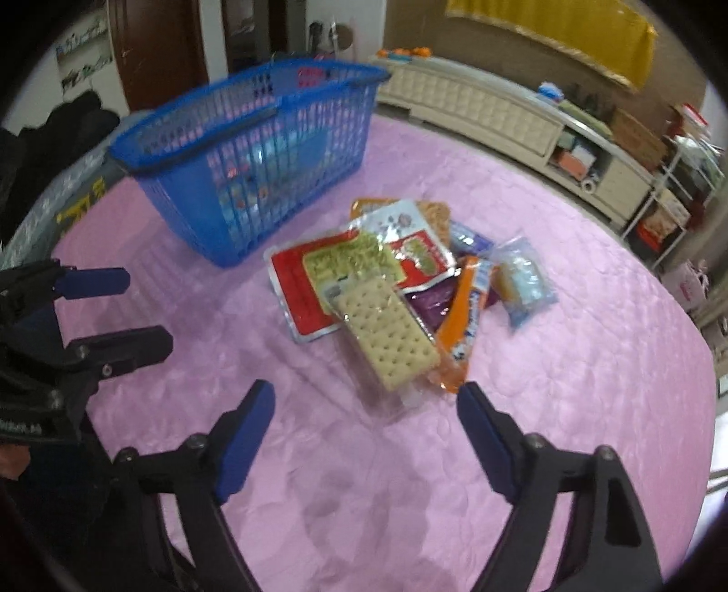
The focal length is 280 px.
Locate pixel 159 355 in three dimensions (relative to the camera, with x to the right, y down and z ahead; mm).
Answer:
(-87, 19, 93)

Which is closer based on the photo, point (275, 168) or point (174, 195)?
point (174, 195)

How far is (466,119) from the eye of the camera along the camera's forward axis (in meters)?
1.161

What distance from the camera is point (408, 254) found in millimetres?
212

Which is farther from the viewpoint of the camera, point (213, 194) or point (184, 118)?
point (184, 118)

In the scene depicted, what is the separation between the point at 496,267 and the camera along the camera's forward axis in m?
0.207

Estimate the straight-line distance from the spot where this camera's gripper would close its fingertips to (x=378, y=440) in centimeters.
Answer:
5.4

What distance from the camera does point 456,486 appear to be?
0.144 metres

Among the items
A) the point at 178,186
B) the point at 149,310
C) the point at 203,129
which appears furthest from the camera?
the point at 203,129

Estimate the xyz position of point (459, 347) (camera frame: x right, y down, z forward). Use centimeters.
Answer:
(6.0, 2.5, 17.0)

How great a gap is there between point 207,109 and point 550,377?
1.389 ft

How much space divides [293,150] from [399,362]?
0.549 ft

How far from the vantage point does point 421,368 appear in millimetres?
164

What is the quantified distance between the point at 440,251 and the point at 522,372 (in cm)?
11.6

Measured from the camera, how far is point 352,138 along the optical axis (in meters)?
0.235

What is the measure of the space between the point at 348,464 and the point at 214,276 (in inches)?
7.19

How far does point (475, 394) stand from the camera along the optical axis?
3.82 inches

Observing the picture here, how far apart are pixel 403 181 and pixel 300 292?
0.187 metres

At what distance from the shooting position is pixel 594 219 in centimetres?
103.1

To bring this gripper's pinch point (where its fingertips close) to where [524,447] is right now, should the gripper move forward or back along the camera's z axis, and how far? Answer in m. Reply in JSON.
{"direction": "back", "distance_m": 0.062}

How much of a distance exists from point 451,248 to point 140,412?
285mm

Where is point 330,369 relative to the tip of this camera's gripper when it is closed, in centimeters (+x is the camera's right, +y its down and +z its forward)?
(-2.5, 0.4, 5.2)

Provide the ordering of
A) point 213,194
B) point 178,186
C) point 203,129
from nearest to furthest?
point 178,186 → point 213,194 → point 203,129

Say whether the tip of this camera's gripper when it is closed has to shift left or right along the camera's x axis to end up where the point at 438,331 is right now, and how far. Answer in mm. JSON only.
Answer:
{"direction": "right", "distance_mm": 47}

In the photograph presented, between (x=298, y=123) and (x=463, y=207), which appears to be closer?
(x=298, y=123)

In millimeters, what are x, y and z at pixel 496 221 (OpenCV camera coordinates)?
(145, -97, 274)

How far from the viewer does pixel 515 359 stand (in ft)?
0.629
